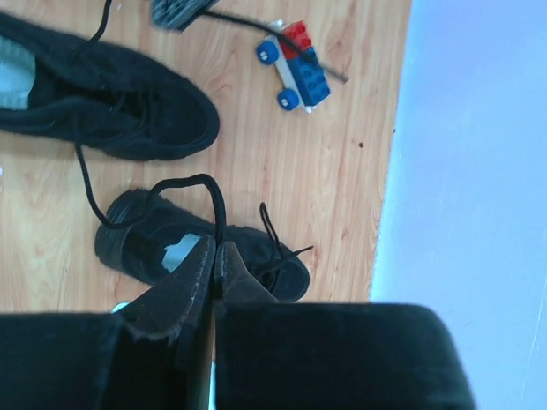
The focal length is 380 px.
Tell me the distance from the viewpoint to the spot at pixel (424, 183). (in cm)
64.6cm
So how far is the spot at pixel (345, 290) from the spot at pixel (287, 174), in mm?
249mm
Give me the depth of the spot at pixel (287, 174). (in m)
0.530m
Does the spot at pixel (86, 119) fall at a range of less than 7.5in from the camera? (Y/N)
N
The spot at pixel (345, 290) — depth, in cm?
65.9cm
